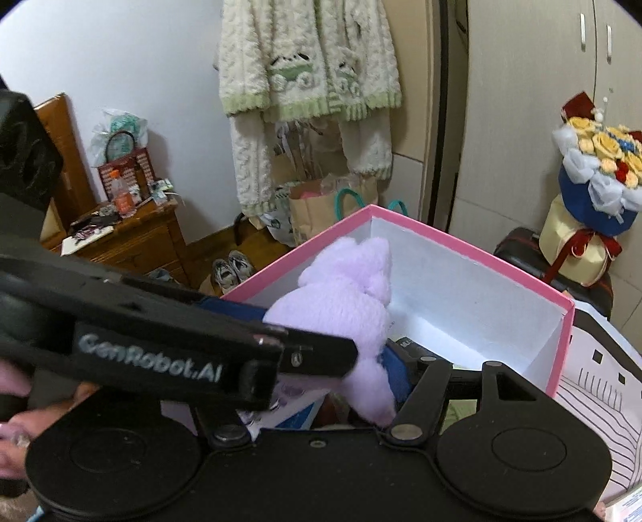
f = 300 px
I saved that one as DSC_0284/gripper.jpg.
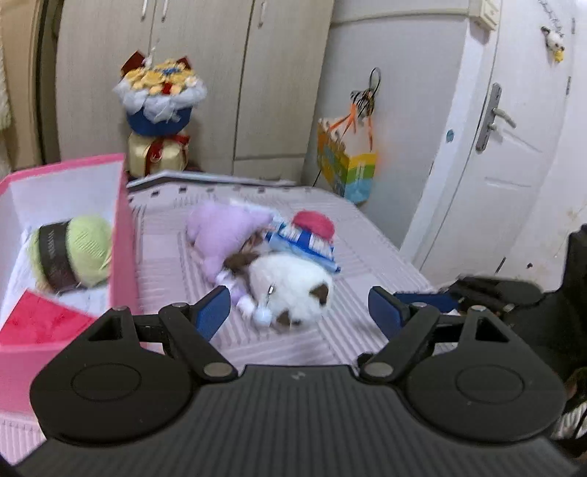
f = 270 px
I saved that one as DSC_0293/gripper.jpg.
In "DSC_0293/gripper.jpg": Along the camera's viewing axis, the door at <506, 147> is twenty-eight inches out.
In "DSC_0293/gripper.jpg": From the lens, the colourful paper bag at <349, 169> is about thirty-one inches away.
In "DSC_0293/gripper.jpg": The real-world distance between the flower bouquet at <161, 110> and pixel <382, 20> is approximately thirty inches.
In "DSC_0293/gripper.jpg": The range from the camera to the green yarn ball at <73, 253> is eight inches.
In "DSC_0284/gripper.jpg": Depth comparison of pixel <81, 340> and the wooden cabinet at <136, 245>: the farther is the wooden cabinet at <136, 245>.
